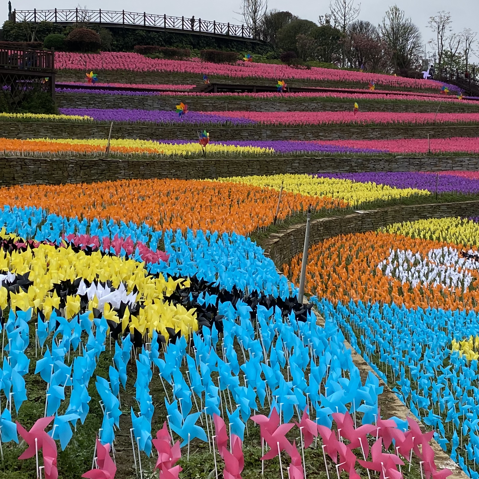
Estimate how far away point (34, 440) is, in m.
2.79
